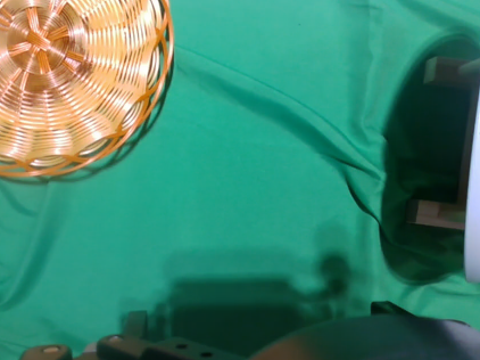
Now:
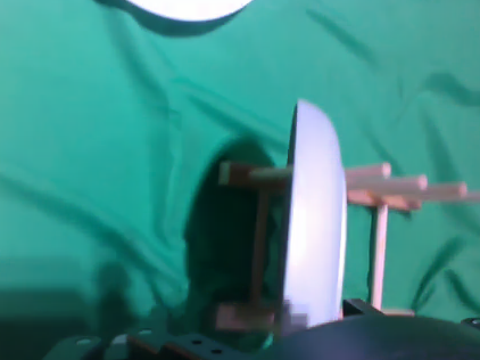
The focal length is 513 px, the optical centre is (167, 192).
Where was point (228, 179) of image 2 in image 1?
[433, 76]
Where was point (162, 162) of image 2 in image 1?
[361, 59]
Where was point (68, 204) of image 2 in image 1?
[267, 100]
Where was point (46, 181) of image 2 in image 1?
[247, 80]
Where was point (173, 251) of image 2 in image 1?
[371, 145]
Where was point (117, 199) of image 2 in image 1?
[314, 96]
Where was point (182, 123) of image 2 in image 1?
[384, 20]
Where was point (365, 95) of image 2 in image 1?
out of view
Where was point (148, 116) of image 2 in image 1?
[347, 15]
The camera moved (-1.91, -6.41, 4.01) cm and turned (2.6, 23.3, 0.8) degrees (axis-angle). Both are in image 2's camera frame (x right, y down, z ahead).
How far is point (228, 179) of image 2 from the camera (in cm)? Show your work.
Same point in image 1: (433, 76)
Lens distortion: small
Without the rotation = (433, 76) rotated by (-2.6, -23.3, -0.8) degrees = (201, 110)
Disparity in y = 110 - 179 = -69 px
Pixels from centre = 110 - 192 = -82 px
Depth = (focal length * move down - pixels from centre * move ahead) / disparity = (513 * (-6.41) - (-82) * 4.01) / (-69) = (-3288.33 - (-328.82)) / (-69) = -2959.51 / (-69) = 42.9 cm
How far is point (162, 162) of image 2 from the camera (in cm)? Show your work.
Same point in image 1: (361, 59)
Lens distortion: small
Without the rotation = (361, 59) rotated by (-2.6, -23.3, -0.8) degrees = (141, 90)
Disparity in y = 90 - 162 = -72 px
Pixels from centre = 90 - 192 = -102 px
Depth = (focal length * move down - pixels from centre * move ahead) / disparity = (513 * (-6.41) - (-102) * 4.01) / (-72) = (-3288.33 - (-409.02)) / (-72) = -2879.31 / (-72) = 40.0 cm
